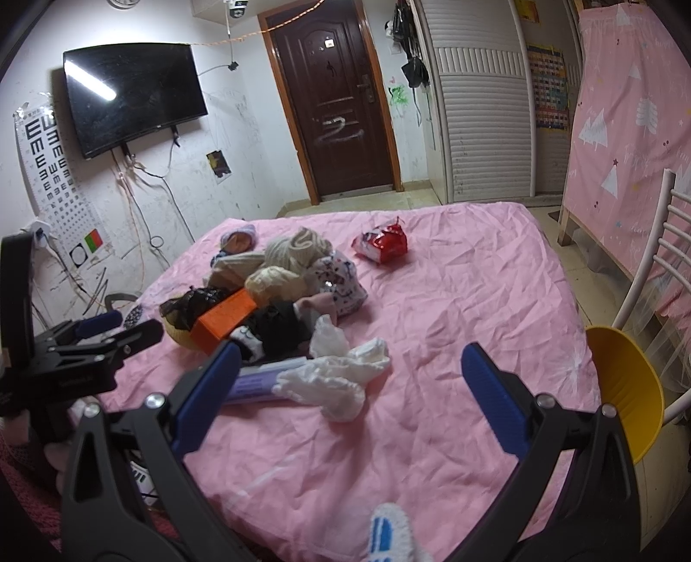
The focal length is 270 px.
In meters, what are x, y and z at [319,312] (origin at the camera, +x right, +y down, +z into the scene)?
(-0.023, 0.030, 0.199)

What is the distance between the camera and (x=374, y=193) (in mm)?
2486

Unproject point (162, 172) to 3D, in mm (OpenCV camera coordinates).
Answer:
(-958, -511, 1041)

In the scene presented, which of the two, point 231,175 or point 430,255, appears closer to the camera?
point 430,255

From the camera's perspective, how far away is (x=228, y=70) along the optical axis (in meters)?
1.545

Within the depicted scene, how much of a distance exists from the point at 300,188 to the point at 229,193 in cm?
93.7

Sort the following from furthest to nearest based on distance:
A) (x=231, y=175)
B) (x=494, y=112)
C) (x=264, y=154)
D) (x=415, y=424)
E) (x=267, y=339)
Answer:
(x=264, y=154)
(x=231, y=175)
(x=494, y=112)
(x=267, y=339)
(x=415, y=424)

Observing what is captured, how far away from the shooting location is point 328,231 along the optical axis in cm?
36.5

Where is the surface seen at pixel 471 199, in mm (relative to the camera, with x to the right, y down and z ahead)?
(917, -551, 1801)

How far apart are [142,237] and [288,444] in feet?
4.016

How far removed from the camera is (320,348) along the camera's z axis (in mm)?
166

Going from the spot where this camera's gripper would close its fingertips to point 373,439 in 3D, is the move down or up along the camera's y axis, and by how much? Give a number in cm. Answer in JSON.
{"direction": "down", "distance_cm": 6.4}

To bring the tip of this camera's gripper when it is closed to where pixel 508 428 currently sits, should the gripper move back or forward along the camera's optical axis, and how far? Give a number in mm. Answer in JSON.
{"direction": "back", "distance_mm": 65}

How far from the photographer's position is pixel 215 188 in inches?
59.46

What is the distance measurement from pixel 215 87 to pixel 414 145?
1.746 metres

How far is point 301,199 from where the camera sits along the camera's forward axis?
2.578 meters

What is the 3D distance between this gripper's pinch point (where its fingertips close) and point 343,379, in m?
0.026

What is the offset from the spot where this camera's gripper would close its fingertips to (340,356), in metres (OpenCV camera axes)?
(-0.007, 0.017, 0.037)

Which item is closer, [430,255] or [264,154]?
[430,255]

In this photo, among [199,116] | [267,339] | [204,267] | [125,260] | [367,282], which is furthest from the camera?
[199,116]

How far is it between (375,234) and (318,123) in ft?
7.504

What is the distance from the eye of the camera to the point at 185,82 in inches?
40.55

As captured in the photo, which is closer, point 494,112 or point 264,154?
point 494,112

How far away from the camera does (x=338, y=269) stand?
0.751ft

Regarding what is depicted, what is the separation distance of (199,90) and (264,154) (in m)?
1.066

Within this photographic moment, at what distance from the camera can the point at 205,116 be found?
1368 mm

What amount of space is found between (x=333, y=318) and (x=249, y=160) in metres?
2.171
